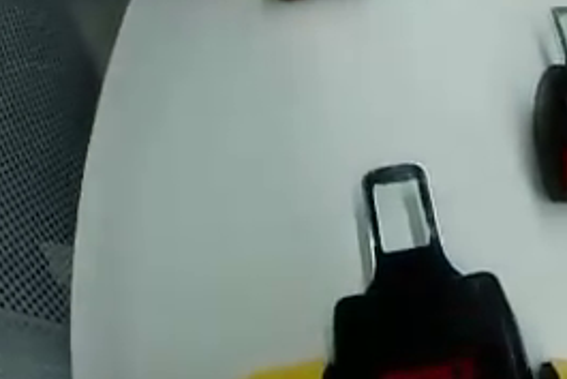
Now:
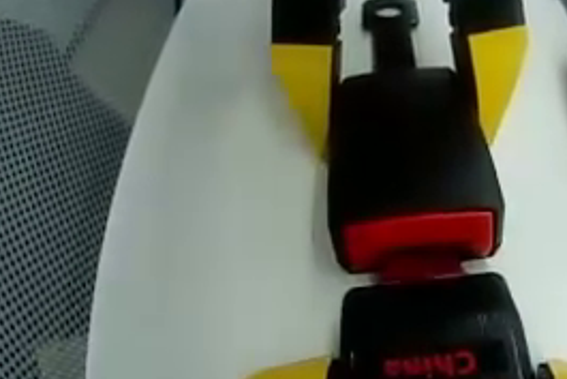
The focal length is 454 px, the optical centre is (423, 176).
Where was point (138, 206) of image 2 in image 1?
[138, 14]
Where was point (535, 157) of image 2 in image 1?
out of view
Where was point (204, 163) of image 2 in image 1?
out of view
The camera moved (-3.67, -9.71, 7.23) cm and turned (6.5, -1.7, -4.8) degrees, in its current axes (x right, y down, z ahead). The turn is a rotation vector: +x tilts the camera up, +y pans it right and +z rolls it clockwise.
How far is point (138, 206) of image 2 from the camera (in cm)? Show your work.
Same point in image 1: (138, 14)
Lens distortion: too large to triangulate
Depth ≈ 16.3 cm
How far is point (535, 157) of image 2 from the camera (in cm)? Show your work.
Same point in image 1: out of view, so can't triangulate
Depth ≈ 18.0 cm
